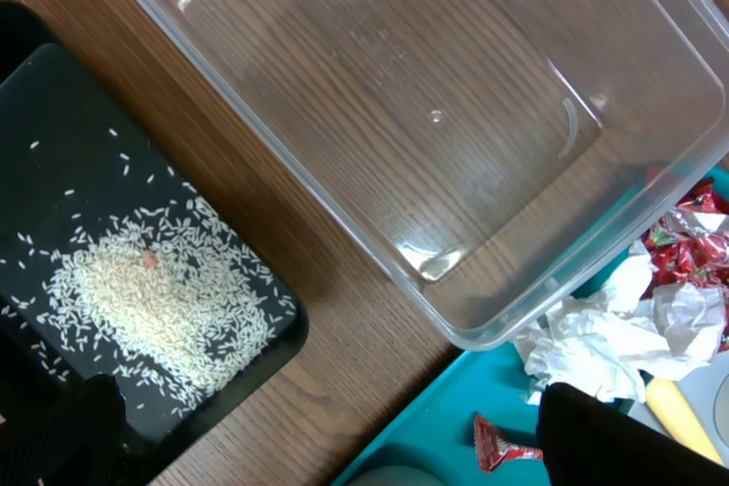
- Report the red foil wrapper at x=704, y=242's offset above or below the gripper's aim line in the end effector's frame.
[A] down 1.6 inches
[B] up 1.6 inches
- [A] down 1.6 inches
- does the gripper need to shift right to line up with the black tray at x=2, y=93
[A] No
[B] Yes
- [A] No
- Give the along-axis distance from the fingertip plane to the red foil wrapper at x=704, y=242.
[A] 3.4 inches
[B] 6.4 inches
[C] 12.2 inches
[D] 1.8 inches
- [B] 6.4 inches
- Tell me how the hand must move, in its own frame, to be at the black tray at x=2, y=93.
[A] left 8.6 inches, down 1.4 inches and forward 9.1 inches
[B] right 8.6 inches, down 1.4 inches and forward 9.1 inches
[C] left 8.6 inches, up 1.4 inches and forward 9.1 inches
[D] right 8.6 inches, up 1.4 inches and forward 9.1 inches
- [C] left 8.6 inches, up 1.4 inches and forward 9.1 inches
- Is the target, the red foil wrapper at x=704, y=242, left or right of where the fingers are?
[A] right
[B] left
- [A] right
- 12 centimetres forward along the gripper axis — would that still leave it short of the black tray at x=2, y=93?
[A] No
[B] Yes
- [B] Yes
